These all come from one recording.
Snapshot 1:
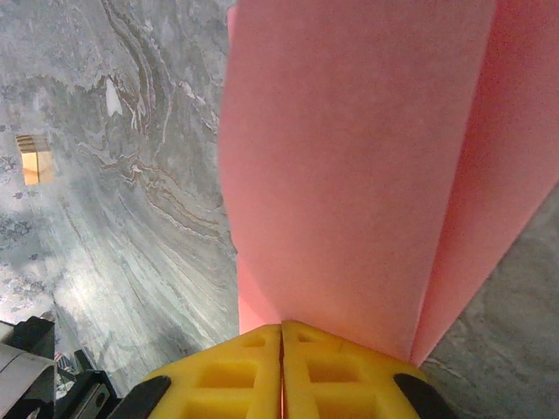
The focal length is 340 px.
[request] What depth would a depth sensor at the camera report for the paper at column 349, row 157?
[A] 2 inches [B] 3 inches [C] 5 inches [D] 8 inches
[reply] [B]
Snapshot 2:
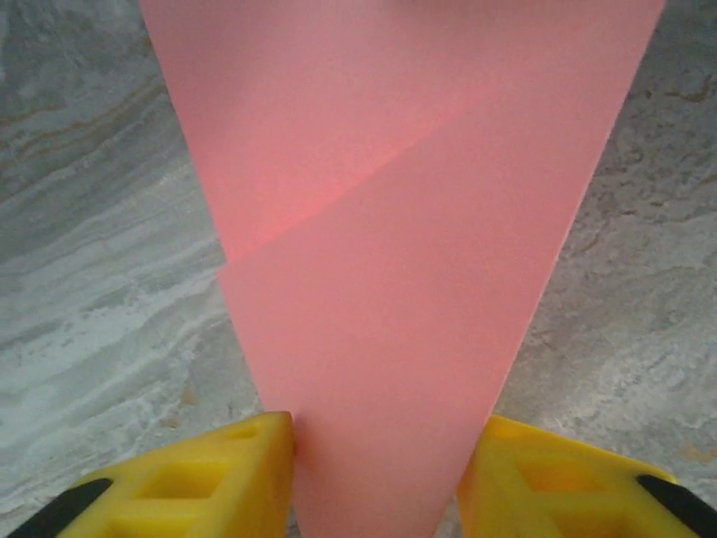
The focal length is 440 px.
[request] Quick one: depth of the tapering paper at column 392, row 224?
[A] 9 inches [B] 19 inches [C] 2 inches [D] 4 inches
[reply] [D]
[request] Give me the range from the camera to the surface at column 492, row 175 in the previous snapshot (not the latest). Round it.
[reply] 2 inches
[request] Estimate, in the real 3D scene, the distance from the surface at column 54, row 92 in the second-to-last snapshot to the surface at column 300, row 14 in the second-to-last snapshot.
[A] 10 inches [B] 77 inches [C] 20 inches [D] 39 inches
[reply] [A]
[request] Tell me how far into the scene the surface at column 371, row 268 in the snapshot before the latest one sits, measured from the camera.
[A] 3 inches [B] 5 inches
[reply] [A]
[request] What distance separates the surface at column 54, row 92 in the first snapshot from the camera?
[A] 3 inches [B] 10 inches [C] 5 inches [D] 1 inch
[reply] [B]
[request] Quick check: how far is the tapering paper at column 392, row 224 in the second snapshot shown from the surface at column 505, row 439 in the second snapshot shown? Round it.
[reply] 2 inches
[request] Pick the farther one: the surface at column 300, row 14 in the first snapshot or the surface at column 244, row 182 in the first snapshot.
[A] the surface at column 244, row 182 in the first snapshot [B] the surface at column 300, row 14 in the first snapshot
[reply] [A]
